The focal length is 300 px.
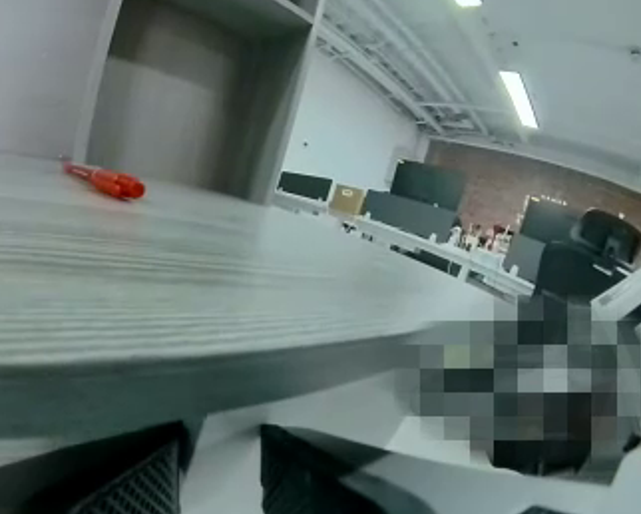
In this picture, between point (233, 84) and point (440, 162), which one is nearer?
point (233, 84)

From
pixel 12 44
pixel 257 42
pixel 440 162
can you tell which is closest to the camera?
pixel 12 44

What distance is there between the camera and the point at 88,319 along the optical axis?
0.03 metres

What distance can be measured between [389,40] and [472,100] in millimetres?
1671

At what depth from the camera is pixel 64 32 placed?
0.825ft

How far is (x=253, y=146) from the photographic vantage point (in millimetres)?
449

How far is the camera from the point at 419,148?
18.434 feet

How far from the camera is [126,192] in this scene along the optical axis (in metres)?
0.11

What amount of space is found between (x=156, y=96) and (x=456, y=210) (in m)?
2.38

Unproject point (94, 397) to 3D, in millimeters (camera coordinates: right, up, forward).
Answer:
(-25, -16, 25)

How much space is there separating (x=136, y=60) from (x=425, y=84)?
4767 mm

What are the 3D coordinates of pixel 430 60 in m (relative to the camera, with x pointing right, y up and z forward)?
(1.419, 2.293, 3.374)

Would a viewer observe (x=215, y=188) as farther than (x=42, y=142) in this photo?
Yes

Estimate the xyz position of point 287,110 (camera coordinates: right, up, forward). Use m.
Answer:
(-0.038, 0.208, 0.410)

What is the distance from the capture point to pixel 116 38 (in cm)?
30.2

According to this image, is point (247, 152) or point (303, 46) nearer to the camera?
point (303, 46)

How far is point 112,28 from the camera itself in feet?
0.70

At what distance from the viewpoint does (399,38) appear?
3088mm

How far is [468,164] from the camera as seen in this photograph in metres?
5.30

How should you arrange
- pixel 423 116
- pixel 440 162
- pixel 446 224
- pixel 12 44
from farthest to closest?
pixel 440 162 > pixel 423 116 > pixel 446 224 > pixel 12 44

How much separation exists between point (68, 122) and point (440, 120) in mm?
5940

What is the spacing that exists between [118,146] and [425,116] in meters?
5.51

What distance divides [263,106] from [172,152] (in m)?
0.16
